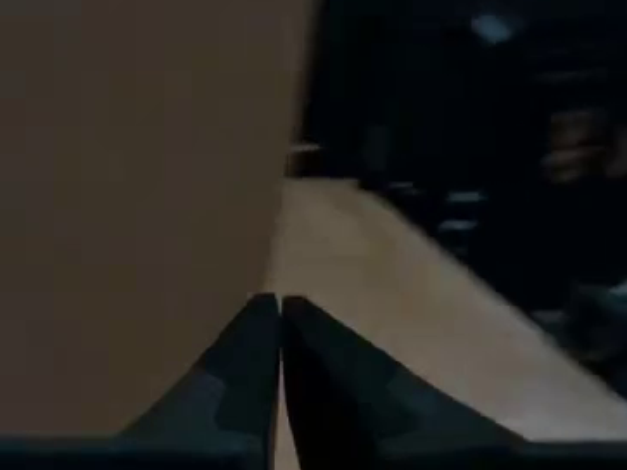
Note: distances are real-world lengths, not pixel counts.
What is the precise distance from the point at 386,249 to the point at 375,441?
530 millimetres

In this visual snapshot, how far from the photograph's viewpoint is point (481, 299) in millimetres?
523

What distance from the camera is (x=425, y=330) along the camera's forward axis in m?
0.46

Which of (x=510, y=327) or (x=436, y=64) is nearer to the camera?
(x=510, y=327)

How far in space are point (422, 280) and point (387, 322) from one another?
91 millimetres

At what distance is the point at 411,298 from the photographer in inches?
19.85

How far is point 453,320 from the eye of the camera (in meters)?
0.48

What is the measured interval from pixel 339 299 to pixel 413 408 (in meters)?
0.41

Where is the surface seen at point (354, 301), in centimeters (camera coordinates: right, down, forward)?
(3.2, 5.5, 48.1)

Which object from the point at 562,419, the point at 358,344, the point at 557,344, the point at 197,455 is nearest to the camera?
the point at 197,455

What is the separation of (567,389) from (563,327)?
0.05 meters

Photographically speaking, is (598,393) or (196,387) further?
(598,393)

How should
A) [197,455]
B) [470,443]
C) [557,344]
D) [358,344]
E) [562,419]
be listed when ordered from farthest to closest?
[557,344]
[562,419]
[358,344]
[470,443]
[197,455]

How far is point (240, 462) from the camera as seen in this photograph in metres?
0.03

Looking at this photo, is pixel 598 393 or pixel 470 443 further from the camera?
pixel 598 393

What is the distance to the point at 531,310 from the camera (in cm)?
51.7

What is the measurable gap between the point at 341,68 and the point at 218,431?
80.2 centimetres

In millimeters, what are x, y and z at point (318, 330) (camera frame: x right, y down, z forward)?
(0, 15, 89)

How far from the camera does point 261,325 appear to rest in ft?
0.29

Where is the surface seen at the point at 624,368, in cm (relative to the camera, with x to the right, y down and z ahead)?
(21.4, 9.3, 43.1)

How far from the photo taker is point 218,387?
6.7cm

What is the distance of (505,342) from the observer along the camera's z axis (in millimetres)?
464
